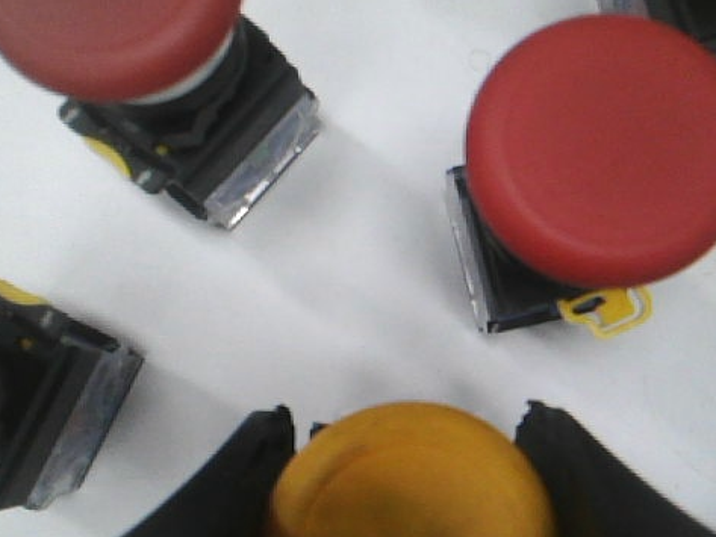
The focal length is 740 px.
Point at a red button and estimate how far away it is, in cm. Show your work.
Pixel: (607, 141)
Edges: (608, 15), (608, 286)
Apparent size = 286 - 15 = 271 px
Physical size ≈ 3.7 cm
Distance = focal length * physical size / apparent size = 740 * 3.7 / 271 = 10.1 cm
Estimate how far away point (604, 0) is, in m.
0.18
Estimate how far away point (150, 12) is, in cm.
10.0
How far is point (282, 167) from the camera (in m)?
0.17
